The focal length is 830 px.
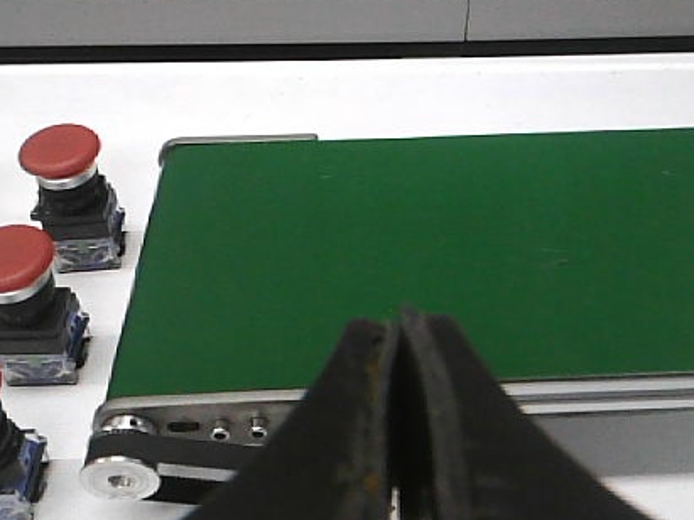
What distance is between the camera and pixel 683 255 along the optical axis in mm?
354

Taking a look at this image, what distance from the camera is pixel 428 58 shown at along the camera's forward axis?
59.3cm

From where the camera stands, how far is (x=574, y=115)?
0.537m

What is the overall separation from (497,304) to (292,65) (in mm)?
313

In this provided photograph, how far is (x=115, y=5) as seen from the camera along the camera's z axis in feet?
1.871

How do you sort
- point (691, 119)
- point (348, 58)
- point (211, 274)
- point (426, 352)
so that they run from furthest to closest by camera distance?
point (348, 58), point (691, 119), point (211, 274), point (426, 352)

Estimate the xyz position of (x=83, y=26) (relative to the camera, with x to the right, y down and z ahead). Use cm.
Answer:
(-18.6, -16.5, 58.6)

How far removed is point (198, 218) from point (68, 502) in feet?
0.425

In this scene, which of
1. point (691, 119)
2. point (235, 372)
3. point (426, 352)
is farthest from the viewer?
point (691, 119)

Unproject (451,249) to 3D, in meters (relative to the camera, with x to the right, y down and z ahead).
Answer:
(0.046, -0.005, 0.362)

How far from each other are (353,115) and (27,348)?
254mm

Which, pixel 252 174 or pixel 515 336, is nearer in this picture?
pixel 515 336

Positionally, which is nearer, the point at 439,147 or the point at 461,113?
the point at 439,147

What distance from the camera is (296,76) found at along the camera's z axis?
0.578m

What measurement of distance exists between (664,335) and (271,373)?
0.506ft

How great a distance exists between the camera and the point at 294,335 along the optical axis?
33.4 centimetres

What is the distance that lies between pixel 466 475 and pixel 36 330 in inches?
13.37

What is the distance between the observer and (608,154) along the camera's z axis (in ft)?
1.322

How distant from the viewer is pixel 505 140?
41.3 cm

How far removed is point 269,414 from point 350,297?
5.9 centimetres

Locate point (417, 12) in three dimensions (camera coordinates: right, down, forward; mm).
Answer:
(50, -174, 569)

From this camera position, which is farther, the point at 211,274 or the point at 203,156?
the point at 203,156

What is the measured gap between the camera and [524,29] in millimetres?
582
